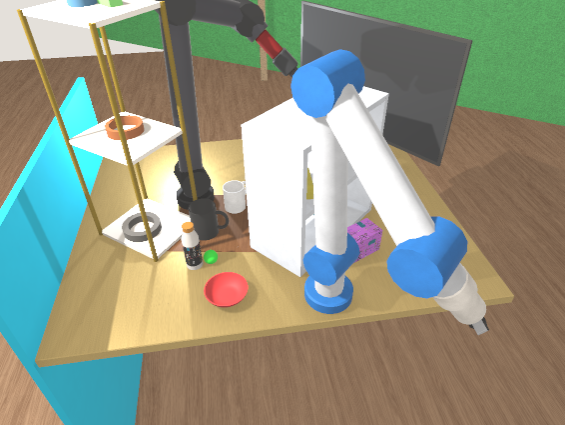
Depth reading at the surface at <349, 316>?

around 1050 mm

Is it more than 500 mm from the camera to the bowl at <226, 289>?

yes

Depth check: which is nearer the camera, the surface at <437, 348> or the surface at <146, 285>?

the surface at <146, 285>

